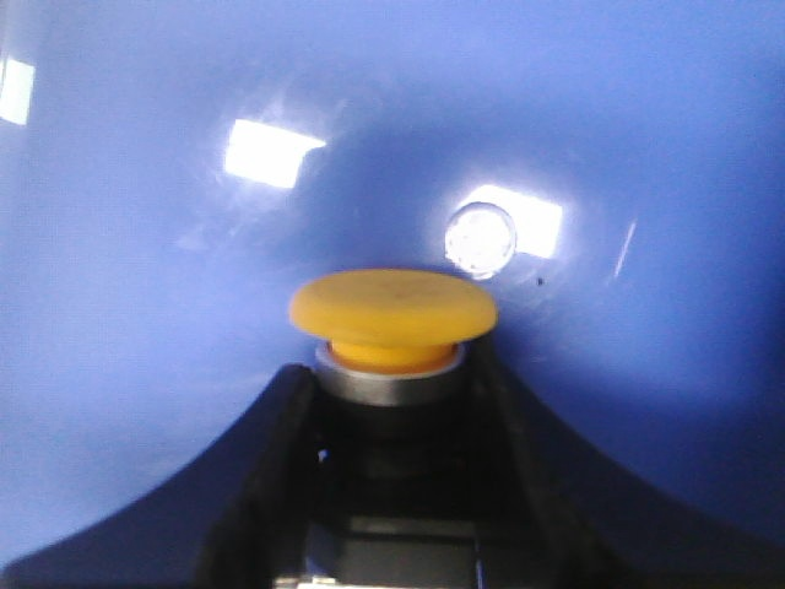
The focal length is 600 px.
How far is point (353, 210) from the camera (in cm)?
13.0
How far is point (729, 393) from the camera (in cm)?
13.1
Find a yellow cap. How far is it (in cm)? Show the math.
Location: (390, 322)
Edges: (292, 321), (494, 321)
Apparent span = 494 - 292 = 202 px
Actual span: about 3.8 cm
Distance = focal length * actual span / apparent span = 600 * 3.8 / 202 = 11.3 cm
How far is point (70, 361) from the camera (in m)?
0.136
